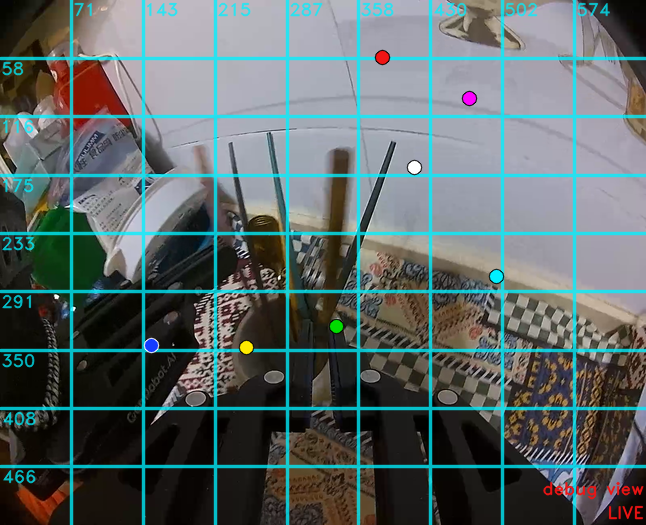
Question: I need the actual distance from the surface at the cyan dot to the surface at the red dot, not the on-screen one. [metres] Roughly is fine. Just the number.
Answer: 0.23

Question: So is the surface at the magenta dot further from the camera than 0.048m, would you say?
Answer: yep

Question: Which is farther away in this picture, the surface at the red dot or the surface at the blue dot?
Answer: surface at the red dot

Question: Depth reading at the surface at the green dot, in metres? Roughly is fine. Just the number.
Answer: 0.11

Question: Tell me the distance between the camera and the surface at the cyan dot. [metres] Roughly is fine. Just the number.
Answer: 0.22

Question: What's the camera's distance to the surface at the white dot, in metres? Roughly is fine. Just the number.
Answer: 0.19

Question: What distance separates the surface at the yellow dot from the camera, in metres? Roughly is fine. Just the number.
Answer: 0.19

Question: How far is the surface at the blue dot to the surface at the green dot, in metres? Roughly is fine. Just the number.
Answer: 0.08

